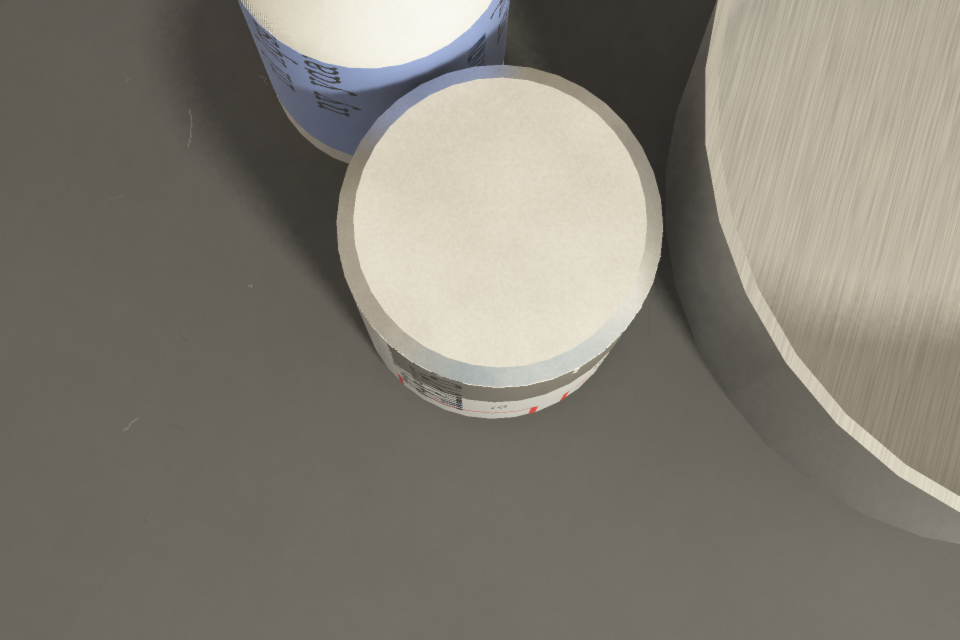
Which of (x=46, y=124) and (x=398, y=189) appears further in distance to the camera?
(x=46, y=124)

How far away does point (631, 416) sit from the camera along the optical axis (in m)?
0.542

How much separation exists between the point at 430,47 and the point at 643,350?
0.145 metres

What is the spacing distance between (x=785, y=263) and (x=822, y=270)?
0.010 m

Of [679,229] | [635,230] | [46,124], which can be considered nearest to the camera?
[635,230]

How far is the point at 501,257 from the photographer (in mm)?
436

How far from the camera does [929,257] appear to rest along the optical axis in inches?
21.41

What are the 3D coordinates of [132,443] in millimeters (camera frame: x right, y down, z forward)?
(-96, 34, 540)

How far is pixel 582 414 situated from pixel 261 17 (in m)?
0.167

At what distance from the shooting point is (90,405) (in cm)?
54.1

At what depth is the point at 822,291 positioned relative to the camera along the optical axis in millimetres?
542

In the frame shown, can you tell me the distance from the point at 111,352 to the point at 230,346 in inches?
1.31

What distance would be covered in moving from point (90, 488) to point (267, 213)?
0.298 ft

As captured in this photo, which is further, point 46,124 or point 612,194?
point 46,124

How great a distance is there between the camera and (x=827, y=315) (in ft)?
1.777

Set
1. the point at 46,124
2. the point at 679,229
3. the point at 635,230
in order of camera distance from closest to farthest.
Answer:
1. the point at 635,230
2. the point at 679,229
3. the point at 46,124

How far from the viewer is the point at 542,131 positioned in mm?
439

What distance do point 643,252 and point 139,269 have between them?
172 mm

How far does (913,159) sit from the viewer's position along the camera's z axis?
1.795 ft

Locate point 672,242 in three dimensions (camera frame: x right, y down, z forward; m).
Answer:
(0.053, -0.021, 0.536)

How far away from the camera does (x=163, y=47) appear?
55.3cm

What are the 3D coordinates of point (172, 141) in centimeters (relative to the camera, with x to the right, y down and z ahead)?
(-8.7, -5.1, 55.0)

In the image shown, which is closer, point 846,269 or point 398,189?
point 398,189
